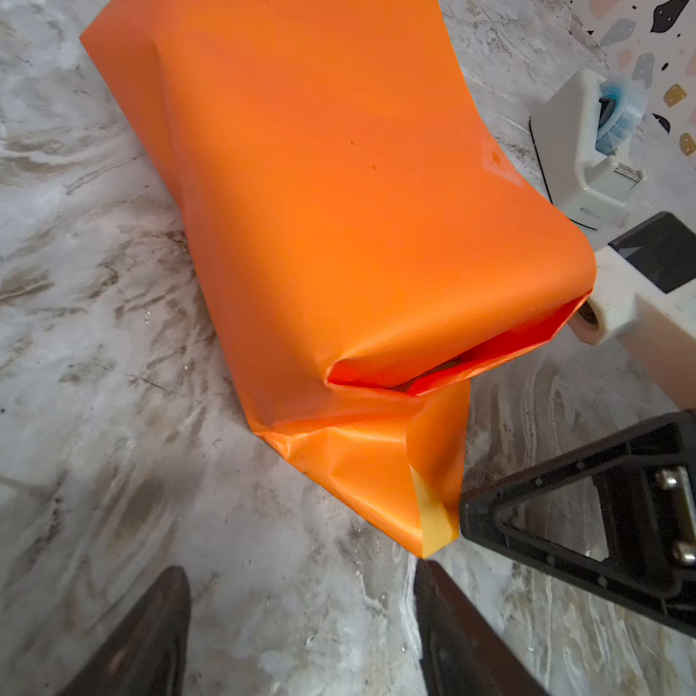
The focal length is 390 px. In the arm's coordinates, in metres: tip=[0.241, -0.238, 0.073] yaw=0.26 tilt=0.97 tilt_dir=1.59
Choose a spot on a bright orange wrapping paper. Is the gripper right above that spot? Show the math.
Bright orange wrapping paper: at (387, 262)
Spot straight below the gripper: (251, 579)
Gap right in the picture ≈ 0.017 m
Gap up in the picture ≈ 0.080 m
Picture right, in the arm's axes = (cos(yaw), sin(yaw)) = (cos(0.26), sin(0.26)) = (0.966, 0.257)
Picture up, in the arm's axes = (-sin(yaw), cos(yaw)) = (-0.257, 0.966)
Move = gap right · picture right + gap up · picture up = 0.017 · (0.966, 0.257) + 0.080 · (-0.257, 0.966) = (-0.004, 0.082) m
New position = tip + move = (0.241, -0.238) + (-0.004, 0.082) = (0.237, -0.156) m
Length of the move = √((-0.004)² + 0.082²) = 0.082 m
Lined up (within 0.02 m)? 0.082 ≥ 0.02, so no
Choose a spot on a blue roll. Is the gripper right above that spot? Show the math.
Blue roll: at (623, 90)
Spot straight below the gripper: (251, 579)
Gap right in the picture ≈ 0.252 m
Gap up in the picture ≈ 0.310 m
Picture right, in the arm's axes = (cos(yaw), sin(yaw)) = (cos(0.26), sin(0.26)) = (0.966, 0.257)
Picture up, in the arm's axes = (-sin(yaw), cos(yaw)) = (-0.257, 0.966)
Move = gap right · picture right + gap up · picture up = 0.252 · (0.966, 0.257) + 0.310 · (-0.257, 0.966) = (0.164, 0.364) m
New position = tip + move = (0.241, -0.238) + (0.164, 0.364) = (0.405, 0.126) m
Length of the move = √(0.164² + 0.364²) = 0.399 m
Lined up (within 0.02 m)? 0.399 ≥ 0.02, so no
